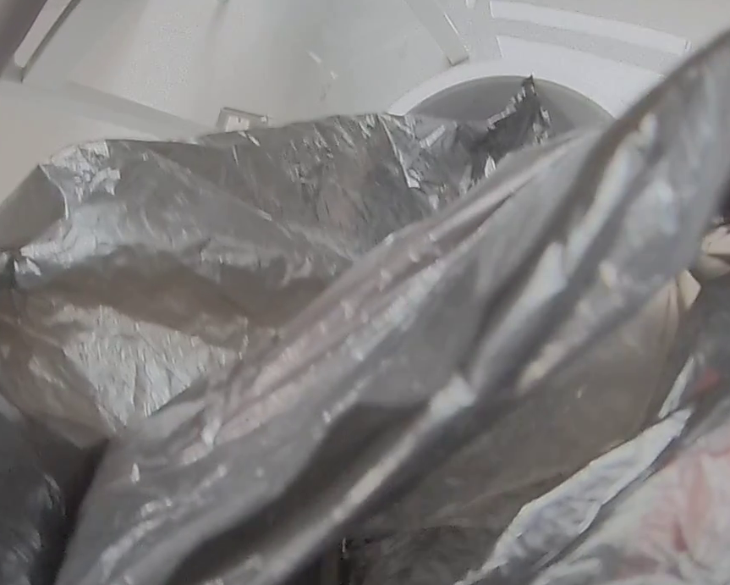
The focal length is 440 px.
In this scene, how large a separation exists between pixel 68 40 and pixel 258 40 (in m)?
0.43

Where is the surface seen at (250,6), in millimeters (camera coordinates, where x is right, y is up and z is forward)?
(-200, 512, 678)

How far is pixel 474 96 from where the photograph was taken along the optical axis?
0.941ft

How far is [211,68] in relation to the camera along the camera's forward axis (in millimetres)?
725

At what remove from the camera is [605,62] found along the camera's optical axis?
44.1 cm

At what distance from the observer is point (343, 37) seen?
23.60 inches

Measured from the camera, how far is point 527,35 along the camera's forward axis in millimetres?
480

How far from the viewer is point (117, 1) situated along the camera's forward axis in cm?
28.6

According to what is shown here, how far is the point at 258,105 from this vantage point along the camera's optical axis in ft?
2.21

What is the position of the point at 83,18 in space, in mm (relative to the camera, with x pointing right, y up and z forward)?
(-235, 231, 286)

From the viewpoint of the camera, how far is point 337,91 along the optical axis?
1.995 feet

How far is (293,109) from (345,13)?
0.17 m

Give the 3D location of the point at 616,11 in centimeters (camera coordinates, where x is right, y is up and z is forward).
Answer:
(30.7, 33.4, 42.8)

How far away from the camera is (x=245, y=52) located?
2.246 ft
